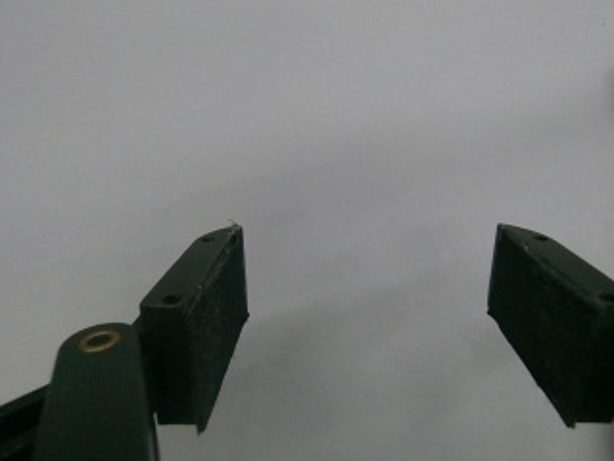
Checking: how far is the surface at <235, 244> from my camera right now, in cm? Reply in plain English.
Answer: About 9.5 cm from the camera.
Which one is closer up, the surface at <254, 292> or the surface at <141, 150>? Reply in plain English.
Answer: The surface at <254, 292>.
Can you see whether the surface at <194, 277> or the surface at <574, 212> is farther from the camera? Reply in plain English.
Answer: Probably the surface at <574, 212>.
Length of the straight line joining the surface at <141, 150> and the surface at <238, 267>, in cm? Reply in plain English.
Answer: Close to 10.2 cm.
